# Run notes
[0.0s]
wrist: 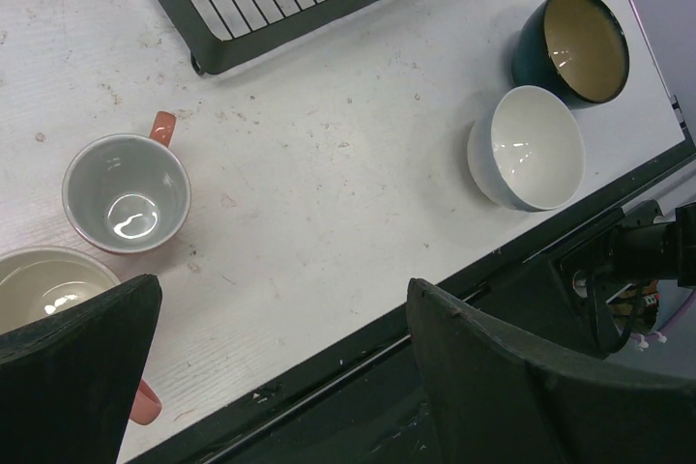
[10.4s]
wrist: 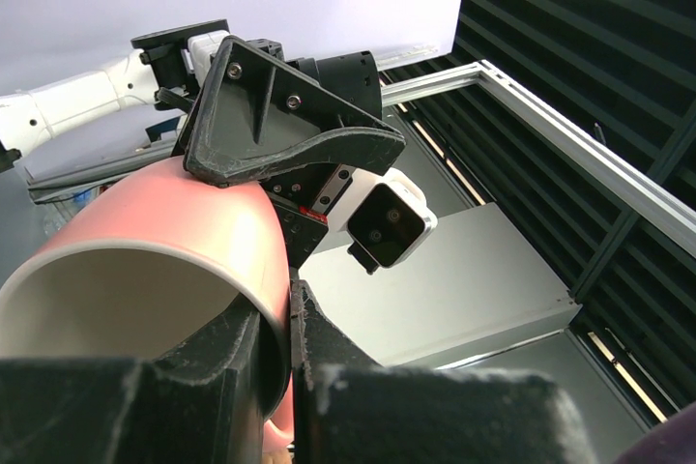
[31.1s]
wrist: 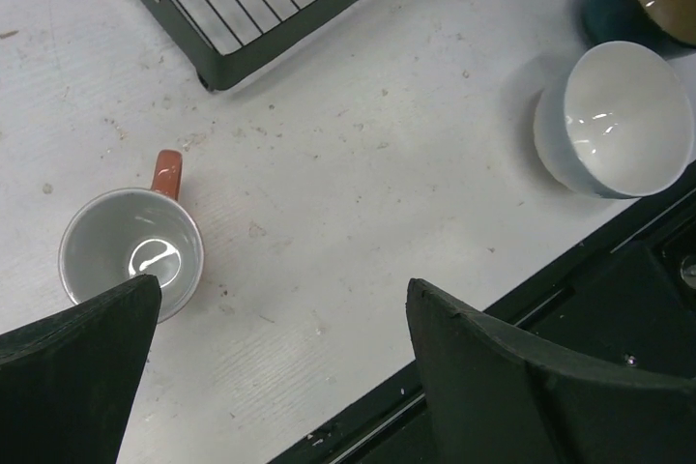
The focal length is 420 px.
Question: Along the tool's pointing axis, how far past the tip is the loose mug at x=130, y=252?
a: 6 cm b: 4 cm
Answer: a

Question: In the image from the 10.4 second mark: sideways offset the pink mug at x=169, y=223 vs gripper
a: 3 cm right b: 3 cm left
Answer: b

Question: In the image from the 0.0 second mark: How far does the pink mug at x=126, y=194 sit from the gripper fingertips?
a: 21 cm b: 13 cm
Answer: a

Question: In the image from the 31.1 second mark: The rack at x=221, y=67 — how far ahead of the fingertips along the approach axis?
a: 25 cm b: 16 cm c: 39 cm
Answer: b

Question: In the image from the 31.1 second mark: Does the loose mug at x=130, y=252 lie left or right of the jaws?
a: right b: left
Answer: b

